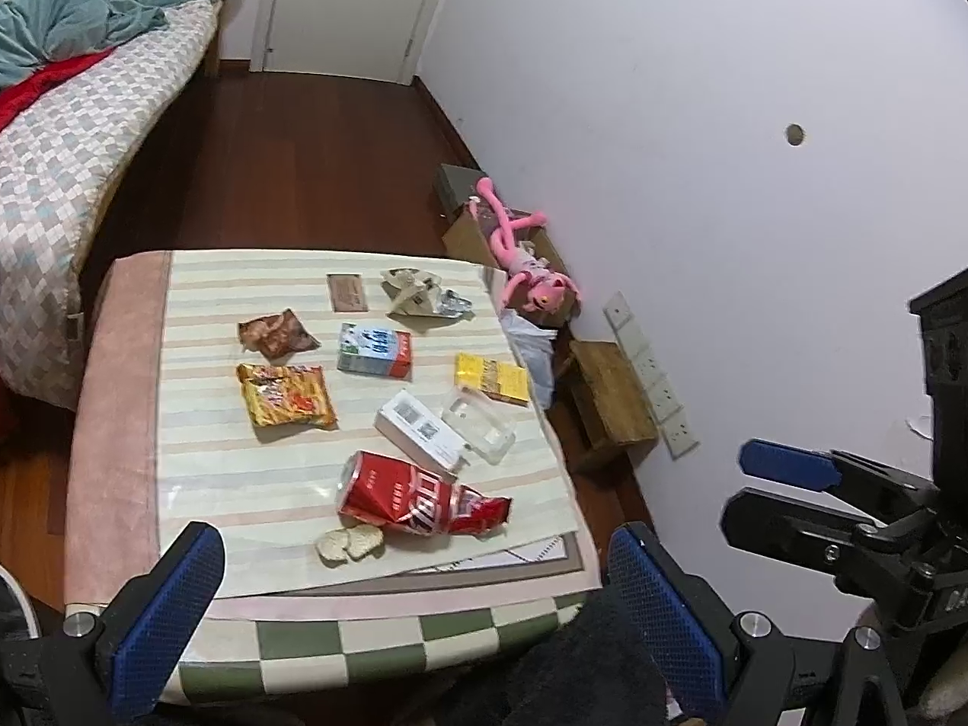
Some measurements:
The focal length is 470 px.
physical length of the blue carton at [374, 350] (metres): 0.088
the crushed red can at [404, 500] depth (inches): 17.5
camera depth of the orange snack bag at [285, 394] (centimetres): 50.9
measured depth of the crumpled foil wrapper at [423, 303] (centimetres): 61.6
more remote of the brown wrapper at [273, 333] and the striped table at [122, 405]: brown wrapper
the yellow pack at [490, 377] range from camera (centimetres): 61.2
